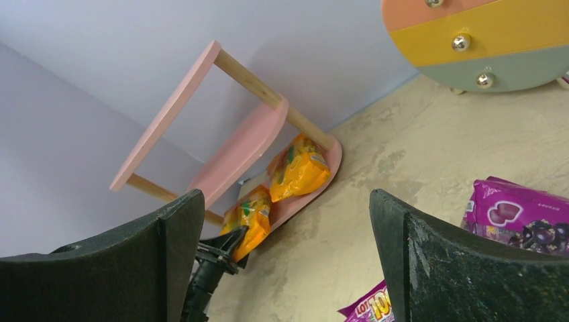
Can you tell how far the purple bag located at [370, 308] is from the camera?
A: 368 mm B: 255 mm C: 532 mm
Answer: A
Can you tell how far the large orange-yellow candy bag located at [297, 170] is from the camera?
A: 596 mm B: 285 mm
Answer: A
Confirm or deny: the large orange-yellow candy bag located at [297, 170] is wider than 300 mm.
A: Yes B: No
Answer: B
